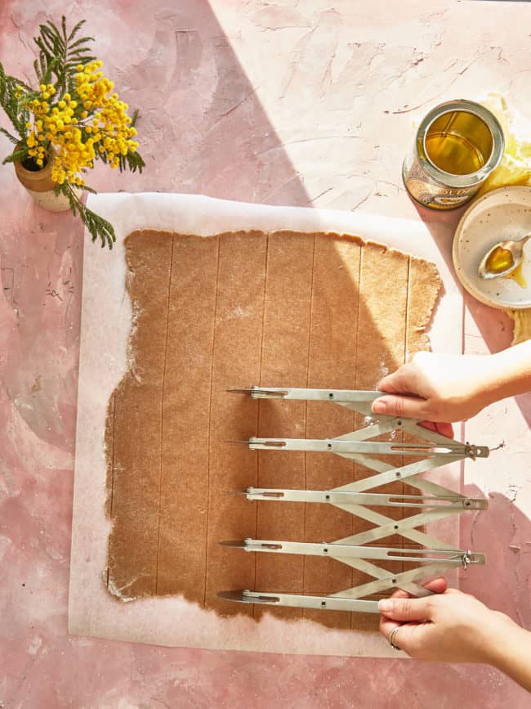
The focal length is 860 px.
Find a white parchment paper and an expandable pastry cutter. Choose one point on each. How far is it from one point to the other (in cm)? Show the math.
White parchment paper: at (108, 376), depth ≈ 84.1 cm
Expandable pastry cutter: at (360, 502), depth ≈ 78.0 cm
Offset in the image plane ≈ 26.4 cm
Depth offset = 84.1 - 78.0 = 6.1 cm
Straight-line distance = sqrt(offset in the image plane^2 + depth offset^2) = sqrt(26.4^2 + 6.1^2) = 27.1 cm
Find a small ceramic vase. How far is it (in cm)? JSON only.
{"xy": [42, 187], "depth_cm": 79.2}
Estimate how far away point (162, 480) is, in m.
0.83
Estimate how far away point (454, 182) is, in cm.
78.5
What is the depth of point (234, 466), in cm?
83.1
